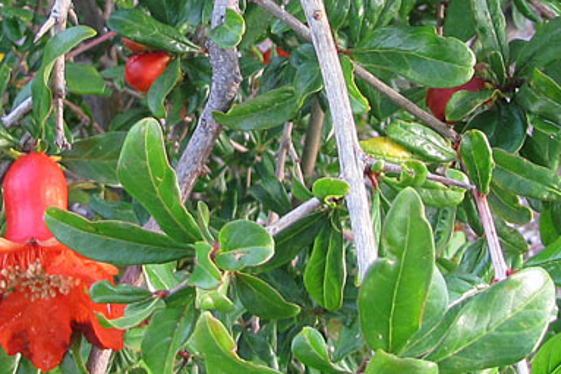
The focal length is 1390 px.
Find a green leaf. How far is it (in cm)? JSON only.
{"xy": [399, 276], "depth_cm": 33.6}
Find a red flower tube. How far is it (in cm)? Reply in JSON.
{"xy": [31, 276], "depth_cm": 43.9}
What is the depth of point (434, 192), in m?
0.417
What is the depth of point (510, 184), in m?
0.435
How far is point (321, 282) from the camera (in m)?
0.428
